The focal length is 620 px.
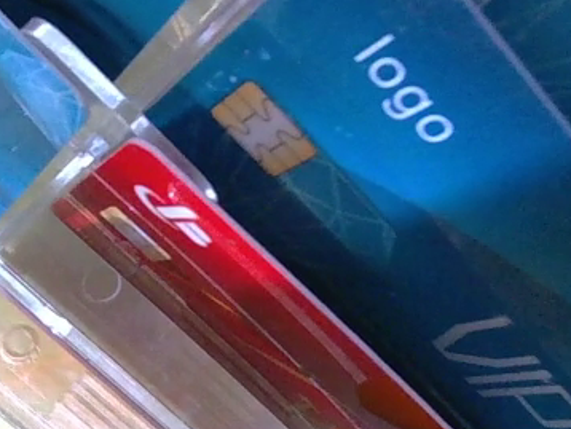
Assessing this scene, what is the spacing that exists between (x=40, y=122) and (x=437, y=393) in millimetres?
65

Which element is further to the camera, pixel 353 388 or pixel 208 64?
pixel 353 388

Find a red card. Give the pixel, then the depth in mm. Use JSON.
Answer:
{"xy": [233, 305], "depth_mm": 85}

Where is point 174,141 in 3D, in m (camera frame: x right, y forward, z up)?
(-0.014, 0.077, 0.009)

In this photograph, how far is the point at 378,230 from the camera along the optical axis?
7.3 centimetres

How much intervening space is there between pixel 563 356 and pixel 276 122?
42mm

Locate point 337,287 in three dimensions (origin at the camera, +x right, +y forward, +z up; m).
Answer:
(0.007, 0.084, -0.010)

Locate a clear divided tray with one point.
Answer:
[10,305]

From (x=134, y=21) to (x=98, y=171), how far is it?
0.019m

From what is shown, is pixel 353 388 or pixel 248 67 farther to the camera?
pixel 353 388

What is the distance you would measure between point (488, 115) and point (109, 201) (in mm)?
46

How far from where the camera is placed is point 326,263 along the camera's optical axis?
0.082 m

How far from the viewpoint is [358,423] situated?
0.095 meters

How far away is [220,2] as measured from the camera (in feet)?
0.200

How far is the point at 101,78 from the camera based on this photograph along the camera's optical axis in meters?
0.064

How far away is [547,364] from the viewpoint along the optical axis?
77 millimetres

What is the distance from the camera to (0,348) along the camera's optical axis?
0.418 feet

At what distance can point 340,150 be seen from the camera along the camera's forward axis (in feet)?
0.222

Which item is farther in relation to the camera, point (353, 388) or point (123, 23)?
point (353, 388)
